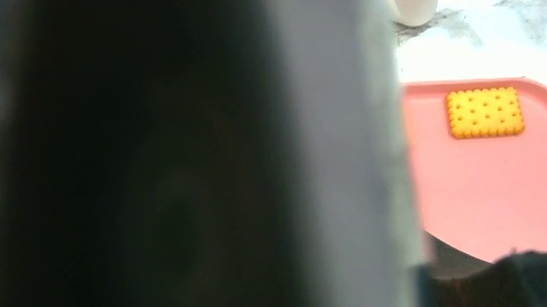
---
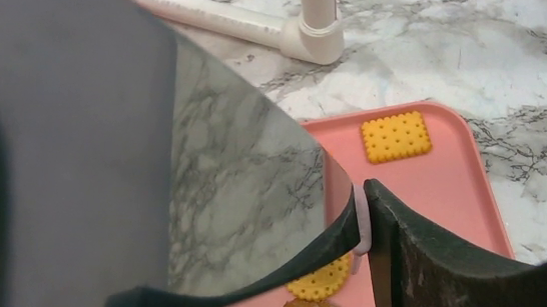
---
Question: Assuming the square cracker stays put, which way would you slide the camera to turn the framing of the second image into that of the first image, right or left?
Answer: left

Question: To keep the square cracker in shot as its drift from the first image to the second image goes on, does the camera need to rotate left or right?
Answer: left

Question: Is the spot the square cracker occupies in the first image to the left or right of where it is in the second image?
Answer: right

